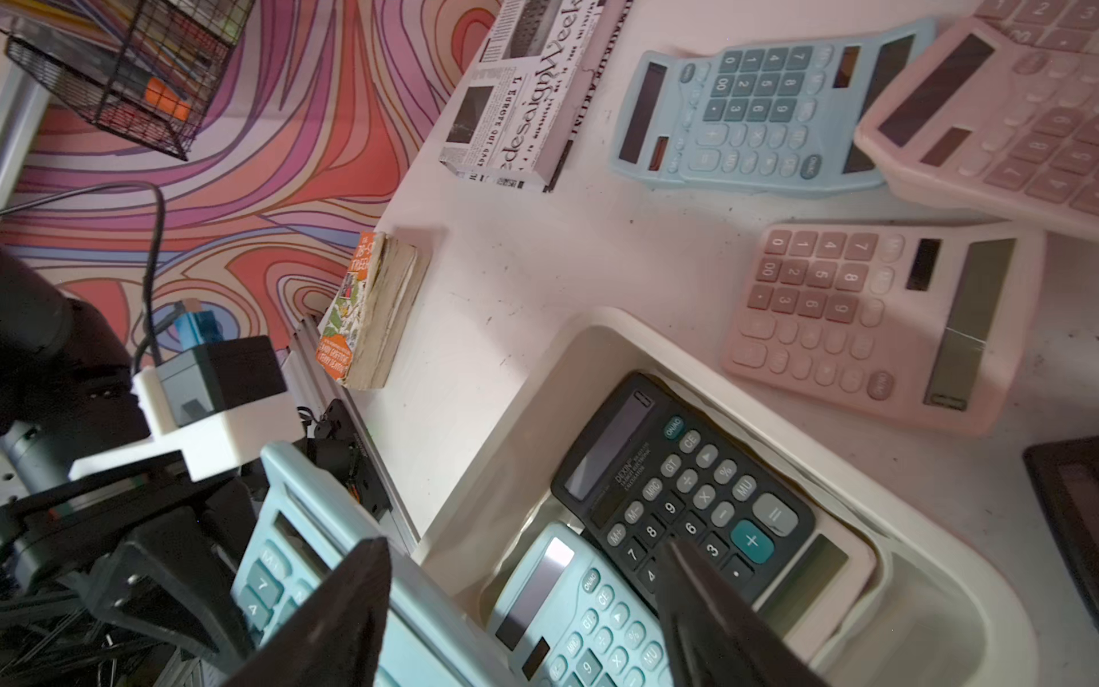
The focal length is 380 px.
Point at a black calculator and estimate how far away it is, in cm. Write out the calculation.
Position in the image: (654, 476)
Endpoints: (617, 565), (737, 440)
Size in the image = sqrt((737 - 617)^2 + (565 - 440)^2) = 173 px
Real size: about 12.1 cm
Distance from the camera = focal length * real size / size in the image = 380 * 12.1 / 173 = 26.6 cm
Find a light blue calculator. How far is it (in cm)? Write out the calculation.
Position in the image: (742, 120)
Endpoints: (767, 45), (785, 194)
Size in the image = sqrt((785 - 767)^2 + (194 - 45)^2) = 150 px
Real size: about 12.8 cm
Distance from the camera = focal length * real size / size in the image = 380 * 12.8 / 150 = 32.4 cm
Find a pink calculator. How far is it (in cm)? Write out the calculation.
Position in the image: (883, 318)
Endpoints: (858, 409), (905, 227)
Size in the image = sqrt((905 - 858)^2 + (409 - 227)^2) = 188 px
Real size: about 11.7 cm
Distance from the camera = focal length * real size / size in the image = 380 * 11.7 / 188 = 23.6 cm
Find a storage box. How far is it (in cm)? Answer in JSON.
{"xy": [521, 94], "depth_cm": 46.8}
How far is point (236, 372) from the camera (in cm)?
15.1
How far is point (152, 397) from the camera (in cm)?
15.6
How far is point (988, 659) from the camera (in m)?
0.124
